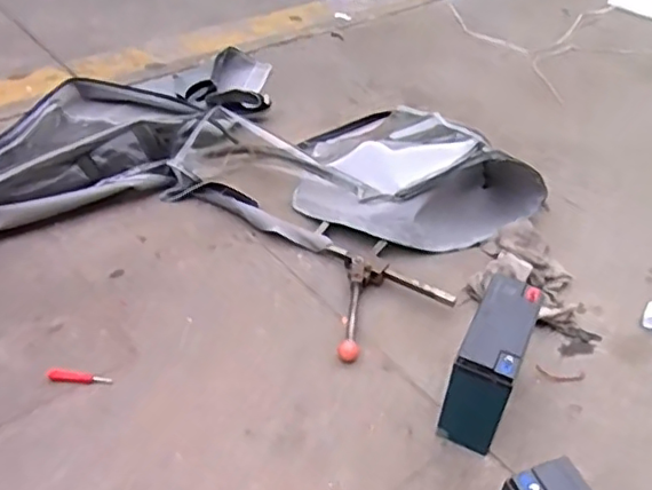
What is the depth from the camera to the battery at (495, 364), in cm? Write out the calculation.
Opposite edges: (519, 280), (459, 445)
Actual size parallel to the image plane: about 24.2 cm
Size in the image = sqrt((519 - 459)^2 + (445 - 280)^2) = 176 px
Focal length: about 660 px
Depth = focal length * actual size / size in the image = 660 * 24.2 / 176 = 90.8 cm
